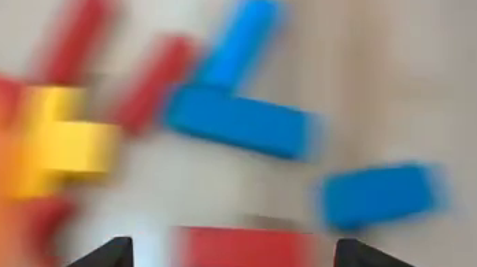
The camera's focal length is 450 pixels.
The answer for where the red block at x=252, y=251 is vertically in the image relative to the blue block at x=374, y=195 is down.
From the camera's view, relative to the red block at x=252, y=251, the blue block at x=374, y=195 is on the right.
